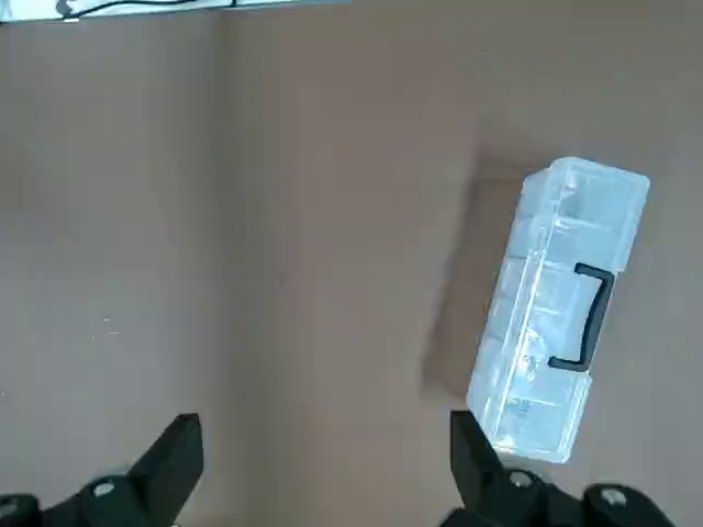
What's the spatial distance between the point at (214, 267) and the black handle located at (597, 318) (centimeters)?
50.2

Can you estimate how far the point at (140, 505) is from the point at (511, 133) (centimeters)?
61.6

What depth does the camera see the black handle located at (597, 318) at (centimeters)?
50.2

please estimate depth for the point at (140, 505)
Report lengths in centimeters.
9.1

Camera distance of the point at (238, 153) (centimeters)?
59.4

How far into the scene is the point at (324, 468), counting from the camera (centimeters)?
63.3

